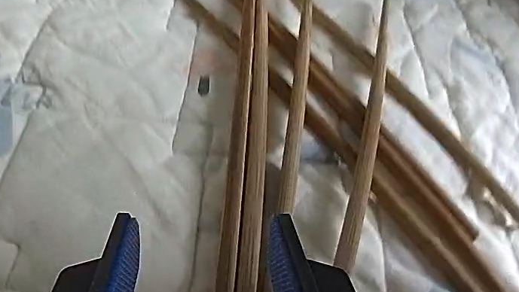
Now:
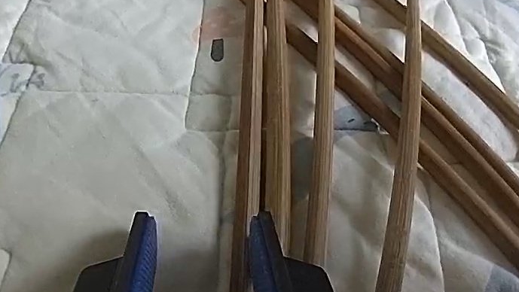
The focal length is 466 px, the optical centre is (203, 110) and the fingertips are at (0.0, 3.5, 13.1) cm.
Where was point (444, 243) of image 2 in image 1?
[388, 262]
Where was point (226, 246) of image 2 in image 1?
[204, 251]
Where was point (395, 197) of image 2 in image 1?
[347, 220]
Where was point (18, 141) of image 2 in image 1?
[28, 152]
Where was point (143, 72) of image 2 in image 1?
[138, 101]
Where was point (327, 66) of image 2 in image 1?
[299, 104]
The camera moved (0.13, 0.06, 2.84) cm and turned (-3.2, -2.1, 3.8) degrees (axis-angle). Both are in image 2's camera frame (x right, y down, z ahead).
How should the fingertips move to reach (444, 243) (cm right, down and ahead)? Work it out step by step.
In image 1: (388, 262)
Lens distortion: too large to triangulate
Depth by eye ≈ 13.8 cm
Right of the camera ≈ 8.2 cm
Down from the camera ≈ 4.5 cm
Offset = (right, down, depth) - fingertips = (8.2, 4.5, 13.8) - (0.0, 3.5, 13.1) = (8.2, 1.0, 0.7) cm
Between the fingers? no
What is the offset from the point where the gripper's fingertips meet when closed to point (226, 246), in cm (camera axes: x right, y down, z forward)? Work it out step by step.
In image 1: (204, 251)
Lens distortion: too large to triangulate
Depth by eye ≈ 13.2 cm
Right of the camera ≈ 0.7 cm
Down from the camera ≈ 4.0 cm
Offset = (right, down, depth) - fingertips = (0.7, 4.0, 13.2) - (0.0, 3.5, 13.1) = (0.7, 0.5, 0.1) cm
Between the fingers? yes
